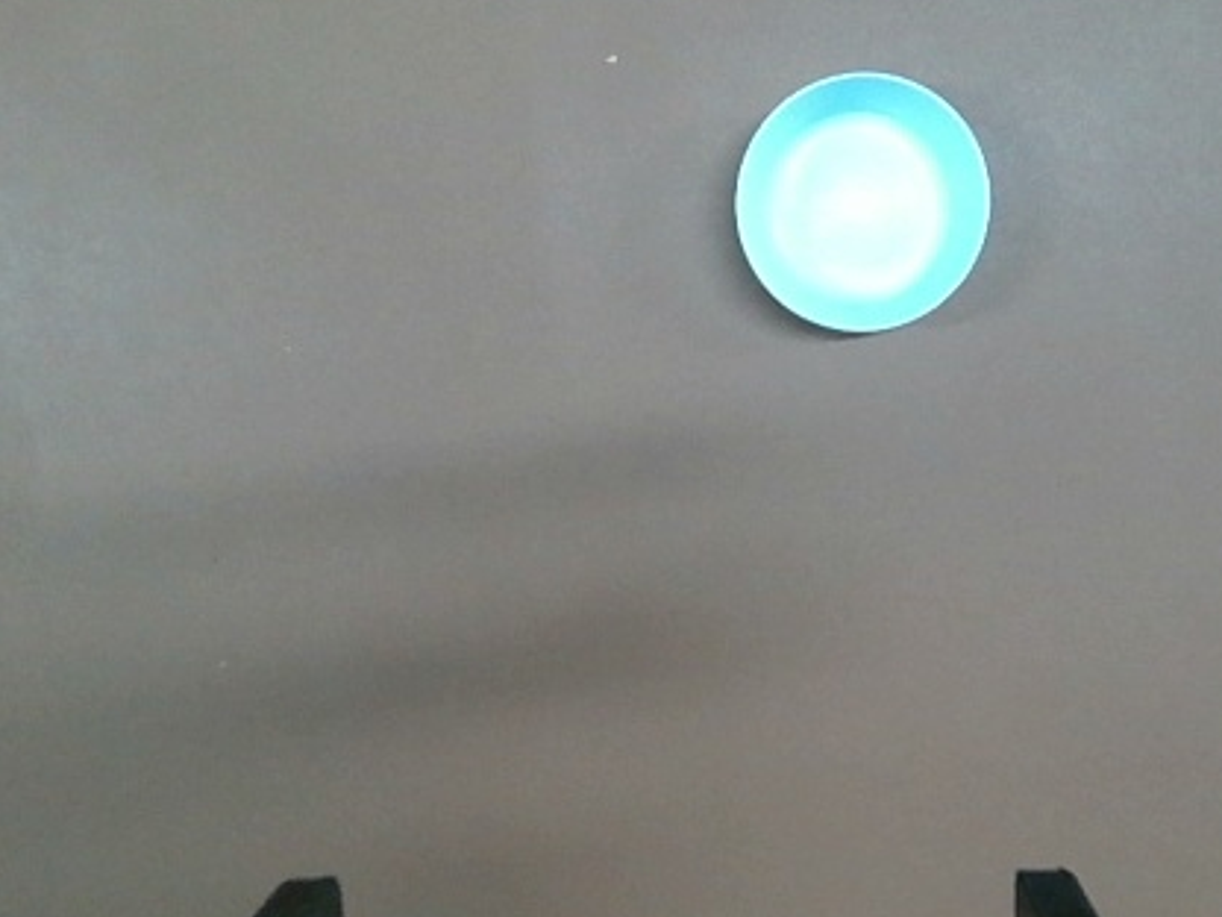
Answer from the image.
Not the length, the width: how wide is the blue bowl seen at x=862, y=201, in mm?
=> 124 millimeters wide.
